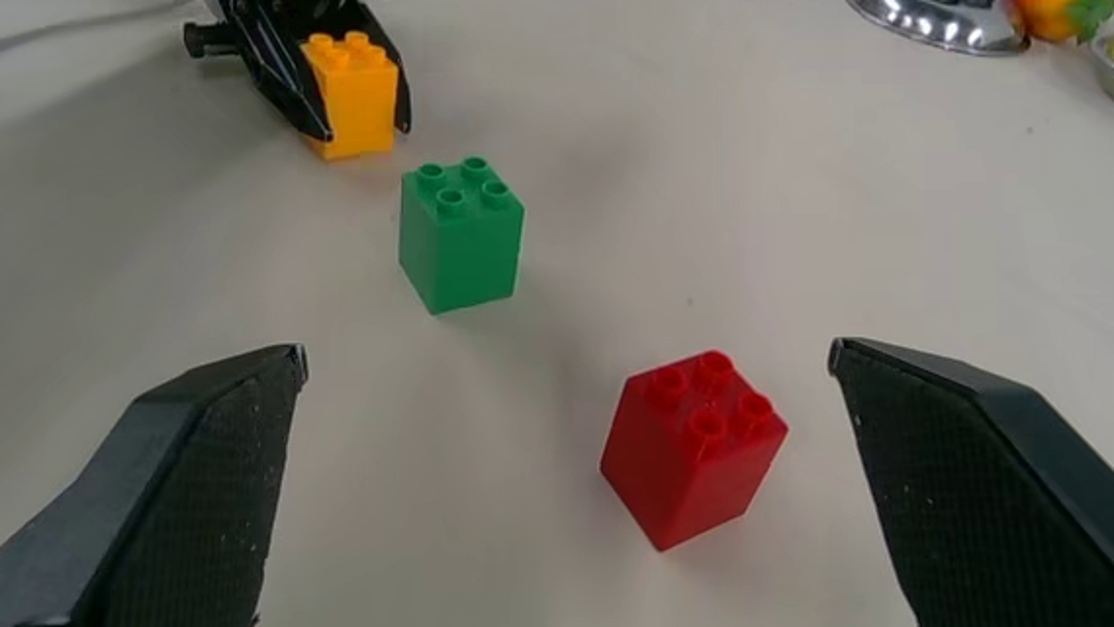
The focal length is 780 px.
**Which direction should the red cube seen at (697, 435) be nudged, left or right, to bring it sideways toward the green cube seen at (463, 218) in the picture?**
left

**To slide the red cube seen at (697, 435) horizontally in the image until it touches the green cube seen at (463, 218), which way does the red cube seen at (697, 435) move, right or left?**
left

